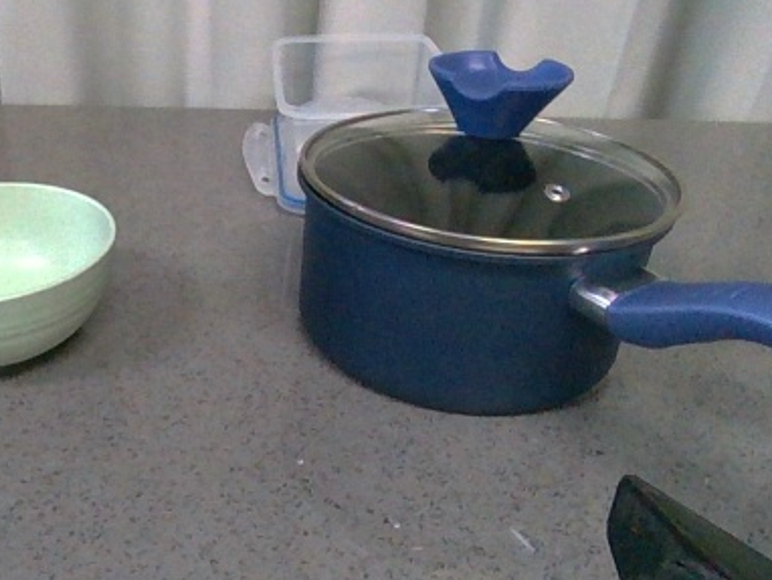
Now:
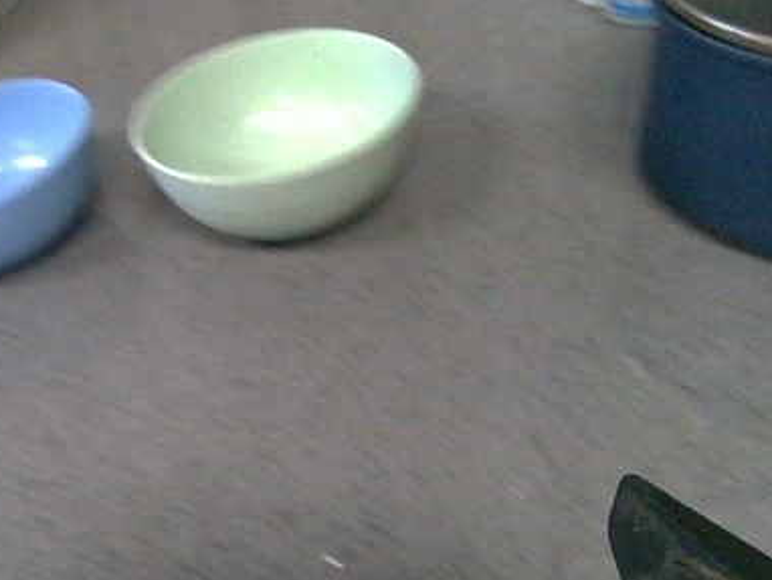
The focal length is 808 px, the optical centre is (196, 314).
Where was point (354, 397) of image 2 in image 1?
[39, 520]
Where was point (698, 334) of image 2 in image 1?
[343, 458]
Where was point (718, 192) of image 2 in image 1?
[356, 341]
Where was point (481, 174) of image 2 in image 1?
[172, 323]
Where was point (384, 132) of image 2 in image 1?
[82, 275]
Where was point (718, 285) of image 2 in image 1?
[359, 419]
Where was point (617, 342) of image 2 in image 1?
[279, 466]
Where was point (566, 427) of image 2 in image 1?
[234, 541]
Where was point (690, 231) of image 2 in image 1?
[339, 375]
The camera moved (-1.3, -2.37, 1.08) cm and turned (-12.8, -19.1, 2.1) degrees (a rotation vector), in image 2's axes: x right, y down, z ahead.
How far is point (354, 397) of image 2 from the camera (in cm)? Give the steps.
Match in image 1: (39, 520)
Lens distortion: small
Corrected for the turn = (39, 520) rotated by (12.8, 19.1, -2.1) degrees = (317, 333)
Disparity in y = 333 - 397 = -64 px
Pixels from centre = 333 - 314 = 19 px
Depth = (focal length * move down - pixels from centre * move ahead) / disparity = (808 * (-2.37) - 19 * 1.08) / (-64) = (-1914.96 - 20.52) / (-64) = -1935.48 / (-64) = 30.2 cm
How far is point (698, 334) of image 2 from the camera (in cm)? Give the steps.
Match in image 1: (343, 458)
Lens distortion: small
Corrected for the turn = (343, 458) rotated by (12.8, 19.1, -2.1) degrees = (650, 269)
Disparity in y = 269 - 334 = -65 px
Pixels from centre = 269 - 314 = -45 px
Depth = (focal length * move down - pixels from centre * move ahead) / disparity = (808 * (-2.37) - (-45) * 1.08) / (-65) = (-1914.96 - (-48.6)) / (-65) = -1866.36 / (-65) = 28.7 cm
